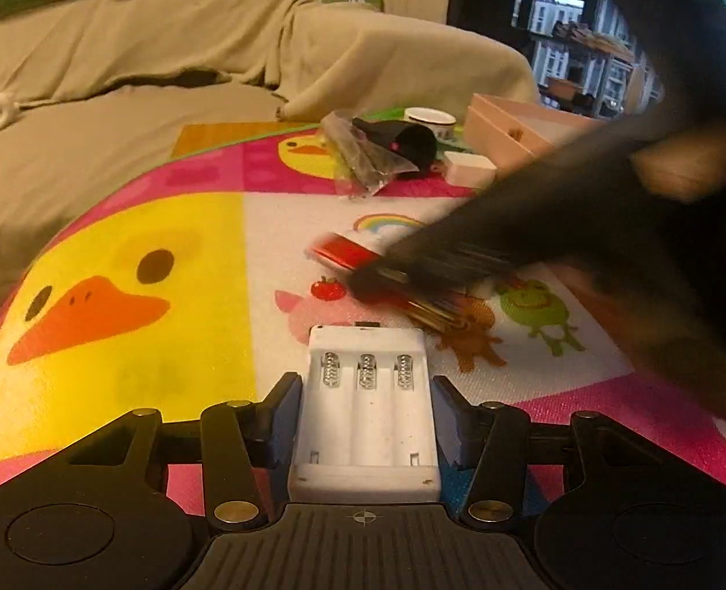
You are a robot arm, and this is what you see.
- Checking: how far is the white battery holder at <367, 414> from my camera right now? A rough figure will do.
- approx. 0.13 metres
- From the camera's point of view, which is nearer: the cartoon play mat at <131, 270> or the pink open box at <516, 130>?
- the cartoon play mat
- What's the distance to the spot at pixel <315, 197> from the camera position? A rough figure will do.
- approx. 0.31 metres
- From where this photo was taken, how far away is the white block at <467, 167>? A rough figure will do.
- approx. 0.35 metres
- What distance separates the covered sofa at <131, 51> from the camera? A rough figure will do.
- approx. 0.79 metres
